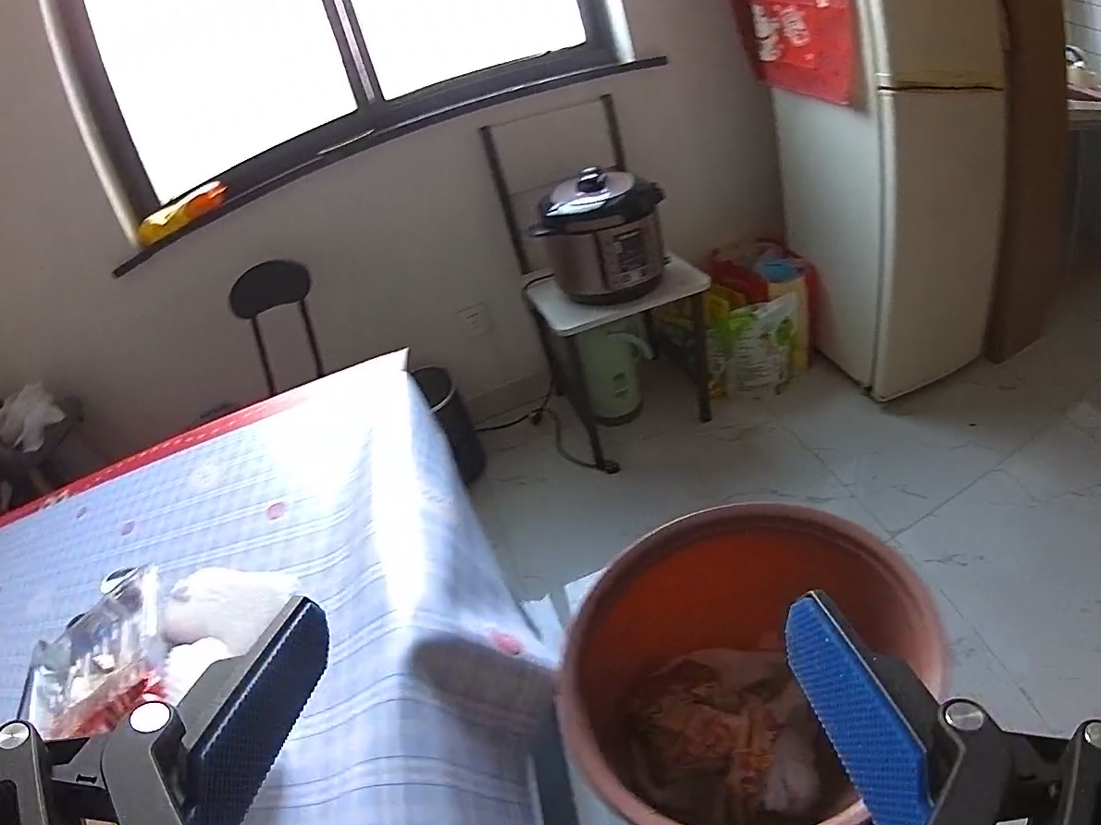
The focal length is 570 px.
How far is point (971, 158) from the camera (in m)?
0.989
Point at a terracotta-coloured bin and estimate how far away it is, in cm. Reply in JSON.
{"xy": [748, 578], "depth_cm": 42.6}
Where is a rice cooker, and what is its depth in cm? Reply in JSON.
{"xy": [602, 235], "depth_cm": 114.9}
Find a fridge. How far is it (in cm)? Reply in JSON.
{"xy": [917, 126], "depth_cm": 92.0}
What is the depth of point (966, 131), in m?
0.944
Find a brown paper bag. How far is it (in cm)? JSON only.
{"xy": [704, 727], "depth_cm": 39.2}
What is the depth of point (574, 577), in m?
1.268
